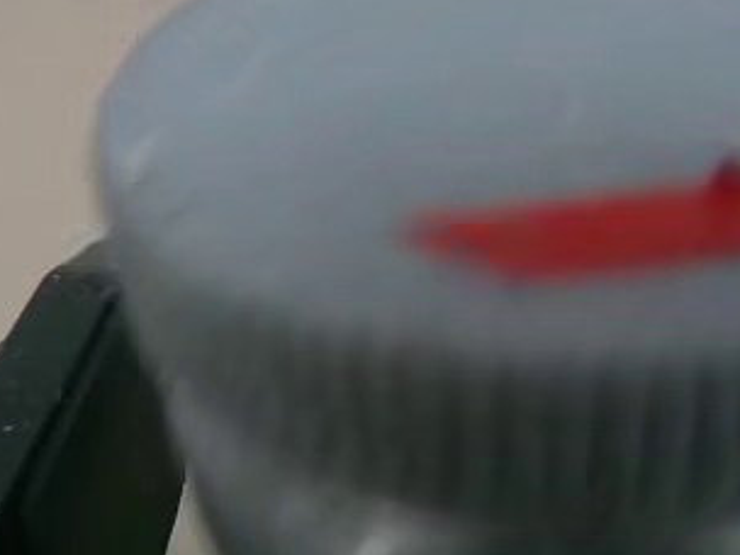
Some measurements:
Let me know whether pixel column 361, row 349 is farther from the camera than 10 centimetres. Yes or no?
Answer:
no
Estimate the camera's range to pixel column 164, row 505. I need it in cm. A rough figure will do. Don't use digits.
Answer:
eight centimetres
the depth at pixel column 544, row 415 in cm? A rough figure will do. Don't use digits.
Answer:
six centimetres
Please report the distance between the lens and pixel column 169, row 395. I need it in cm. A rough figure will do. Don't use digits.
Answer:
eight centimetres
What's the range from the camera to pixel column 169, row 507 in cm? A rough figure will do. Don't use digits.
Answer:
eight centimetres
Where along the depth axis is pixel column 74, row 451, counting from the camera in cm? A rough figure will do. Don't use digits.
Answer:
seven centimetres
